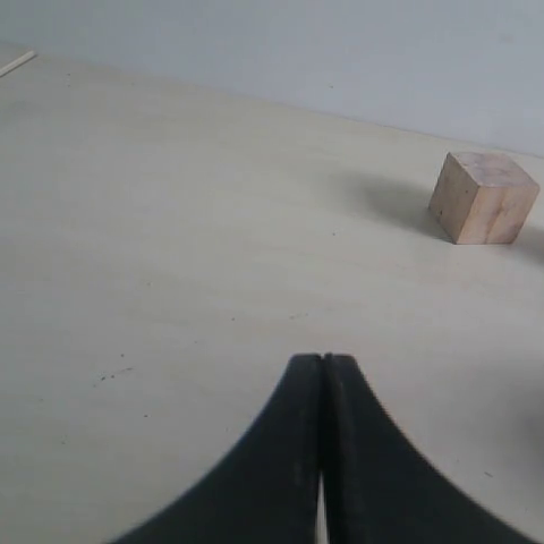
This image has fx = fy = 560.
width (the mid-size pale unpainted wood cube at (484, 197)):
7.9 cm
